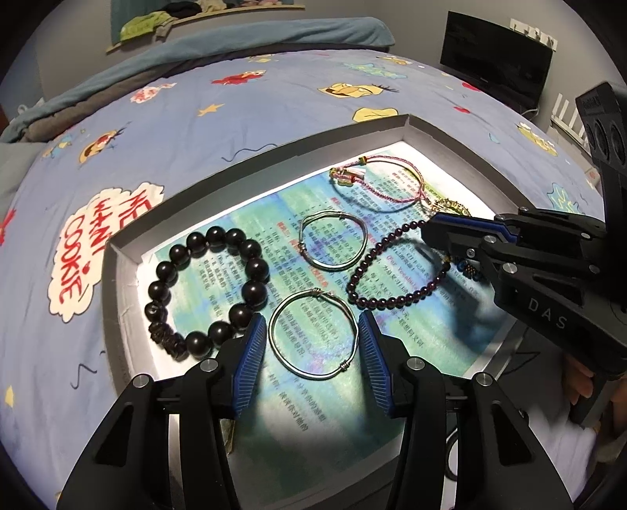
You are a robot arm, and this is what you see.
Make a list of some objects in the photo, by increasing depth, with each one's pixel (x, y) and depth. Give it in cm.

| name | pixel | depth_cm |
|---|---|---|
| gray cardboard tray | [127, 340] | 10.2 |
| black bead bracelet | [198, 344] | 11.0 |
| silver bangle | [330, 297] | 13.5 |
| silver bangle | [309, 219] | 16.7 |

